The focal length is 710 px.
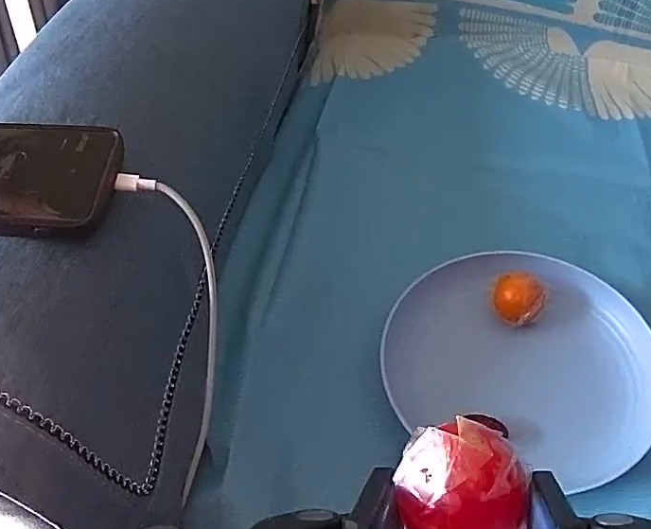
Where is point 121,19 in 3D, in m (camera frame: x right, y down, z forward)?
(-0.160, -0.184, 0.499)

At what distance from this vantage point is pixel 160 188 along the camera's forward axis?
38.4cm

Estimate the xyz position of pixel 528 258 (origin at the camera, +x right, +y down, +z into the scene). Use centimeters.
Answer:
(15.3, -0.5, 51.9)

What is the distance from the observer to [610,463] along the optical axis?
1.364 ft

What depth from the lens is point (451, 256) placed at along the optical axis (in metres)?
0.549

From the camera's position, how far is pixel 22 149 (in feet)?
1.261

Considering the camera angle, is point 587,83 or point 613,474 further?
point 587,83

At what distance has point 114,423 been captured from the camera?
1.163ft

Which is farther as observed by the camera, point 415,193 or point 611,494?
point 415,193

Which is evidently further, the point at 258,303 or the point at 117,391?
the point at 258,303

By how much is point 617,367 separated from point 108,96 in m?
0.399

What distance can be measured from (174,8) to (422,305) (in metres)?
0.302

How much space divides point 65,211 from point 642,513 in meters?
0.394

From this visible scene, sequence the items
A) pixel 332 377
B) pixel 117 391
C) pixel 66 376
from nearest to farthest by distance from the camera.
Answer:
pixel 66 376, pixel 117 391, pixel 332 377

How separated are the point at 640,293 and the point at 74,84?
0.455 meters

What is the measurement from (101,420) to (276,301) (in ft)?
0.618

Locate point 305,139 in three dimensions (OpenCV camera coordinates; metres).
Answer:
(-0.021, -0.114, 0.644)

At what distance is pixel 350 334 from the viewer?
49.2cm

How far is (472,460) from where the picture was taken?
0.425 ft

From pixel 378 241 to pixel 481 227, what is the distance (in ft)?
0.290

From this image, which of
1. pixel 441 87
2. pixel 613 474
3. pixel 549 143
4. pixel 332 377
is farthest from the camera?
pixel 441 87

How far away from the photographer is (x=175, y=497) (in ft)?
1.281

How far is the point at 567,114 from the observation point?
67.6cm
